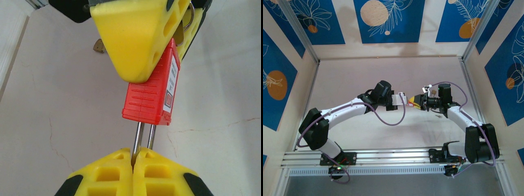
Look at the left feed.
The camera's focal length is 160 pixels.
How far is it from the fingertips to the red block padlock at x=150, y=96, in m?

0.039 metres

